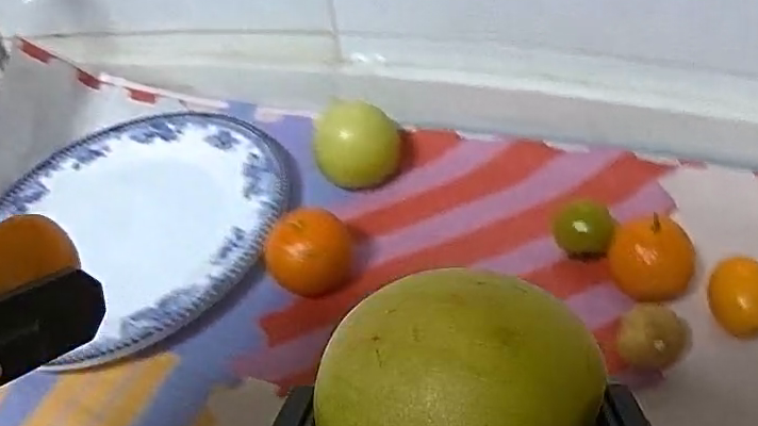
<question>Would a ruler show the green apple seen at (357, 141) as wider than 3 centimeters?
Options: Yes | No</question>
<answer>Yes</answer>
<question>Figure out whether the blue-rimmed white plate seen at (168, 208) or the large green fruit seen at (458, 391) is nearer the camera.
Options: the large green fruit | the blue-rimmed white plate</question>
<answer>the large green fruit</answer>
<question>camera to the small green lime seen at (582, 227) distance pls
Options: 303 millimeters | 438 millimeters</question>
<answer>303 millimeters</answer>
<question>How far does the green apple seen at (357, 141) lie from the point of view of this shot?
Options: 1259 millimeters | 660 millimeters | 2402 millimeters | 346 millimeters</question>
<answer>346 millimeters</answer>
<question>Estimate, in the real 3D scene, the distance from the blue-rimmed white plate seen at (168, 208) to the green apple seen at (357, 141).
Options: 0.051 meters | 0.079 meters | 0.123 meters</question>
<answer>0.123 meters</answer>
